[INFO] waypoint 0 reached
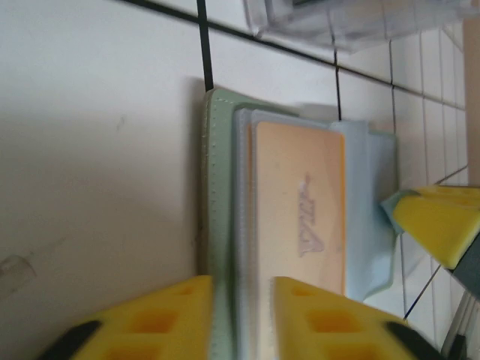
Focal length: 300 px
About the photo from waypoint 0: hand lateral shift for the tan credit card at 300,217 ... Right 2 centimetres
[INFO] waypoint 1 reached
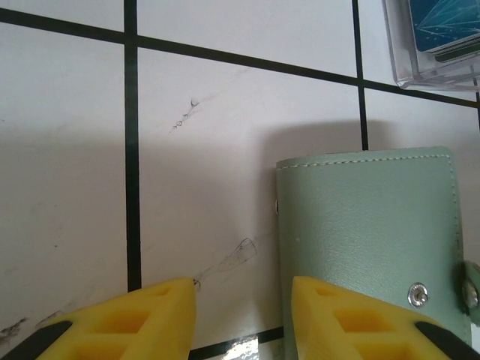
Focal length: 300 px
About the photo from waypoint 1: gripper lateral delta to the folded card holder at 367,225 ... Right 4 centimetres
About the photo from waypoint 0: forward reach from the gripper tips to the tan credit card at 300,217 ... 3 centimetres
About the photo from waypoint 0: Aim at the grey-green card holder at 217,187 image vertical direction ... Up
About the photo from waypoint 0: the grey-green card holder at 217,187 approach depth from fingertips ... 2 centimetres
